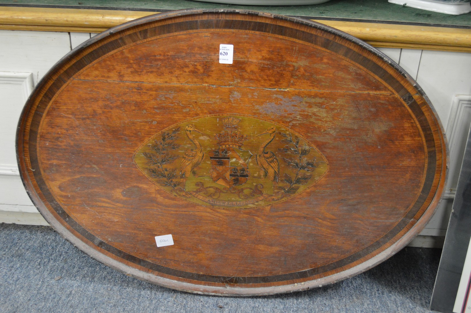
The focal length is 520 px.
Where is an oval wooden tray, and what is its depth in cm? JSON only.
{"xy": [231, 152], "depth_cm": 90.9}
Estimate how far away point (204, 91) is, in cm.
86.9
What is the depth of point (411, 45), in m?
0.875
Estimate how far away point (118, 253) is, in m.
0.990
